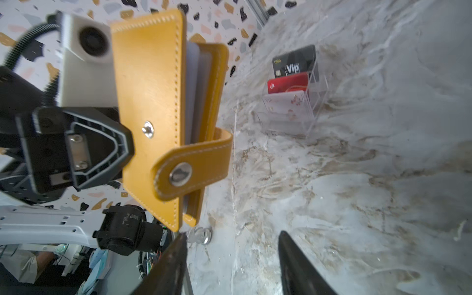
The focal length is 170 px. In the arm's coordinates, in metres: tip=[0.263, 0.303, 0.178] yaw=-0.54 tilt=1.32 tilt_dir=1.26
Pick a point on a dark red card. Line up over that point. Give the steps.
Dark red card: pixel (294, 82)
Going straight down, the gripper lands at: (328, 273)
Error right in the image ~ 0.060 m (measured parallel to the ground, though from here the point appears left of the landing spot)
Error up in the image ~ 0.241 m
Image right, in the arm's axes = (cos(yaw), sin(yaw)) = (cos(-0.54), sin(-0.54)) = (0.858, -0.514)
Image up, in the arm's axes = (-sin(yaw), cos(yaw)) = (0.514, 0.858)
Move = error right * image right + error up * image up = 0.060 * (0.858, -0.514) + 0.241 * (0.514, 0.858) = (0.175, 0.176) m
Goal = tip + move = (0.263, 0.303) + (0.175, 0.176) = (0.438, 0.479) m
Distance to move = sqrt(0.175**2 + 0.176**2) = 0.248 m
Lined up already (within 0.02 m)? 0.248 >= 0.02, so no
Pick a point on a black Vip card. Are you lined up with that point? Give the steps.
Black Vip card: pixel (295, 62)
Going straight down, the gripper lands at: (328, 273)
Error right in the image ~ 0.077 m (measured parallel to the ground, though from here the point appears left of the landing spot)
Error up in the image ~ 0.271 m
Image right, in the arm's axes = (cos(yaw), sin(yaw)) = (cos(-0.54), sin(-0.54)) = (0.858, -0.514)
Image up, in the arm's axes = (-sin(yaw), cos(yaw)) = (0.514, 0.858)
Move = error right * image right + error up * image up = 0.077 * (0.858, -0.514) + 0.271 * (0.514, 0.858) = (0.205, 0.193) m
Goal = tip + move = (0.263, 0.303) + (0.205, 0.193) = (0.468, 0.496) m
Distance to move = sqrt(0.205**2 + 0.193**2) = 0.282 m
Lined up (within 0.02 m)? 0.282 >= 0.02, so no
